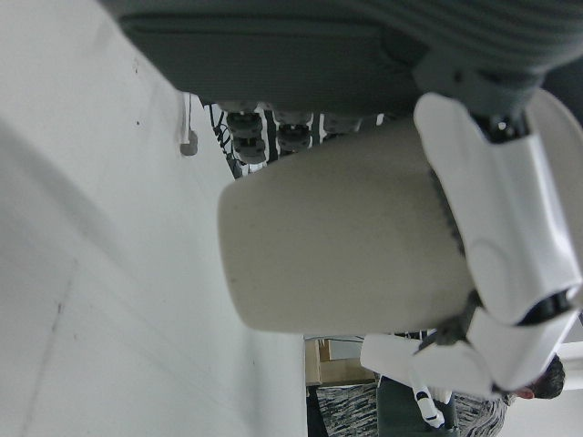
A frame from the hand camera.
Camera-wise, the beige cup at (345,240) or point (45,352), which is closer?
the beige cup at (345,240)
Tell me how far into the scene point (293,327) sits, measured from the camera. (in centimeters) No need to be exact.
12 centimeters
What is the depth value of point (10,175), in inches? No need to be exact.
10 inches
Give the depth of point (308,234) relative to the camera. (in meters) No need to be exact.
0.12 meters
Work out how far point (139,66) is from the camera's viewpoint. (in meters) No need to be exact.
0.45 meters
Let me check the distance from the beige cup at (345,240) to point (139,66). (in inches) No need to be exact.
16 inches
